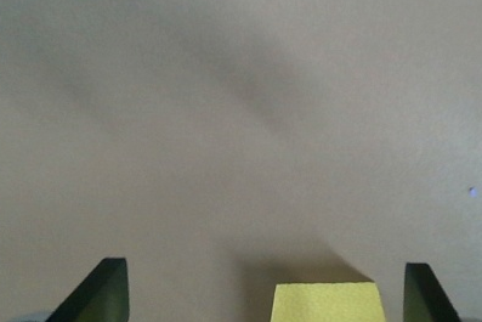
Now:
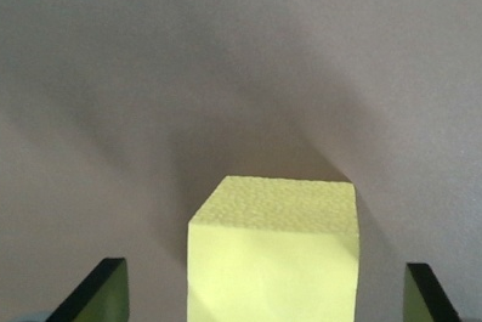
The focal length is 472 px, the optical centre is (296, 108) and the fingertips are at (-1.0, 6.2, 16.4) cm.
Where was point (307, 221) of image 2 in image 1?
out of view
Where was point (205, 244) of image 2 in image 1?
out of view
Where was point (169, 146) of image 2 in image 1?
[231, 259]
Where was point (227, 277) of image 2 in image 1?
out of view
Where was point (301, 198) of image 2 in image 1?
[341, 305]
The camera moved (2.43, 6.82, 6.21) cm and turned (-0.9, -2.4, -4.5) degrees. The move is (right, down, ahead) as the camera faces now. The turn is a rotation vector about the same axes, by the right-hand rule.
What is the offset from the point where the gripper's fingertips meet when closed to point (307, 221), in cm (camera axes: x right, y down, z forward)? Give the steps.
In image 1: out of view, so can't triangulate
Depth ~ 16.8 cm
Right of the camera = (x - centre x) * depth / focal length = (307 - 296) * 16.8 / 472 = 0.4 cm
Down from the camera = (y - centre y) * depth / focal length = (221 - 108) * 16.8 / 472 = 4.0 cm
Offset = (right, down, depth) - fingertips = (0.4, 4.0, 16.8) - (-1.0, 6.2, 16.4) = (1.4, -2.2, 0.4) cm
Between the fingers? no
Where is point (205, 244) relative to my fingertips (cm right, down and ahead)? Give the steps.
In image 1: out of view, so can't triangulate
Depth ~ 16.2 cm
Right of the camera = (x - centre x) * depth / focal length = (205 - 296) * 16.2 / 472 = -3.1 cm
Down from the camera = (y - centre y) * depth / focal length = (244 - 108) * 16.2 / 472 = 4.7 cm
Offset = (right, down, depth) - fingertips = (-3.1, 4.7, 16.2) - (-1.0, 6.2, 16.4) = (-2.1, -1.5, -0.2) cm
Between the fingers? maybe
